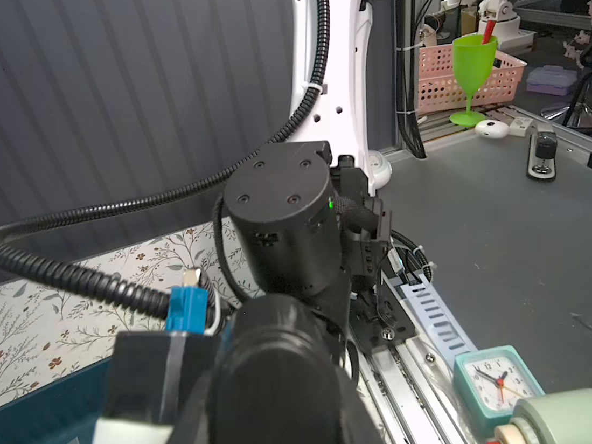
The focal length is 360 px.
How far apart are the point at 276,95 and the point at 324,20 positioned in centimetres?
40.8

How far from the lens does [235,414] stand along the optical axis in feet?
0.237

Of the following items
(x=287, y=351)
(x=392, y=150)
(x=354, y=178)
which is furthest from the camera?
(x=392, y=150)

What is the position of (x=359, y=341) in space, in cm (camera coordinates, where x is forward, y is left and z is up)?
(45.3, -7.2, -13.0)

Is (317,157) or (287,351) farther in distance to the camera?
(317,157)

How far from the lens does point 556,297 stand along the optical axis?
472 mm

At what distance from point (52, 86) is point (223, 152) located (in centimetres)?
30.8

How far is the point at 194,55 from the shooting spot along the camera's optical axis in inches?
23.28

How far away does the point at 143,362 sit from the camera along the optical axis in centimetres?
11.4

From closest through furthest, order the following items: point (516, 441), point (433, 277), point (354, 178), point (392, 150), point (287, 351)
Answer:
point (287, 351) < point (354, 178) < point (516, 441) < point (433, 277) < point (392, 150)

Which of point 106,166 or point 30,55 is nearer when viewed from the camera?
point 30,55

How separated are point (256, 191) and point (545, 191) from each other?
609mm

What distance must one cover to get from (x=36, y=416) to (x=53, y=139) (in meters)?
0.417

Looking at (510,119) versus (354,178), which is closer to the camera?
(354,178)

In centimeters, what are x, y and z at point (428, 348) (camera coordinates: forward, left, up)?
(44.4, -14.9, -13.3)

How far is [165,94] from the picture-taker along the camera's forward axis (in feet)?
2.012

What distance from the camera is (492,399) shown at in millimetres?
370

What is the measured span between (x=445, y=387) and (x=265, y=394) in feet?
1.291

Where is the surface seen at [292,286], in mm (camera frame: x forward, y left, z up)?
(201, 3, -32)

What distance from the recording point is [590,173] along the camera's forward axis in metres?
0.637

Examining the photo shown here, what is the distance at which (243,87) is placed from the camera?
64.5 cm

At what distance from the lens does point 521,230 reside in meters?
0.564

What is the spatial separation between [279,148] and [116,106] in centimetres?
51.5
